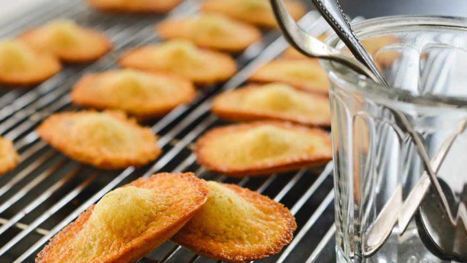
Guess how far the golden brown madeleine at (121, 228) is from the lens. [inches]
~18.5 in
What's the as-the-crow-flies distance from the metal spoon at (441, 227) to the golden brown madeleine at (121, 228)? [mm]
~135 mm
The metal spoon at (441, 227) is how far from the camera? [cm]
~45.5 cm
